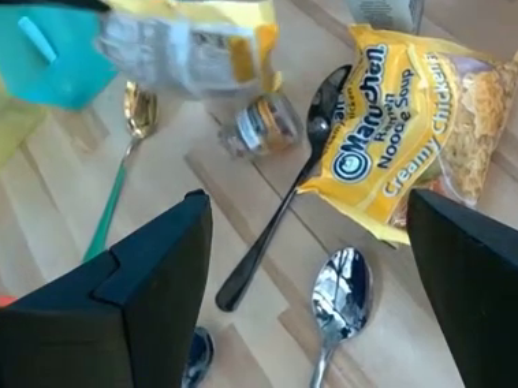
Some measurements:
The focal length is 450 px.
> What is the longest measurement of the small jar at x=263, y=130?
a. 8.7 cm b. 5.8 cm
b.
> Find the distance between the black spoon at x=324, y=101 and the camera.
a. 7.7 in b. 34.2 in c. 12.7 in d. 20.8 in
c.
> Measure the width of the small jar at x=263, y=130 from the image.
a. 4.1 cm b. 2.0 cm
a.
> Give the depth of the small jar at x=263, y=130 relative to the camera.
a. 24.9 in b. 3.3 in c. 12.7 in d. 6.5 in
c.
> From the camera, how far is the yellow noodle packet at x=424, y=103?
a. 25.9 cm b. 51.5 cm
a.
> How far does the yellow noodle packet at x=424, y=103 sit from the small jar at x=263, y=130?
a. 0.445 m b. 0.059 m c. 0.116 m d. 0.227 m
c.
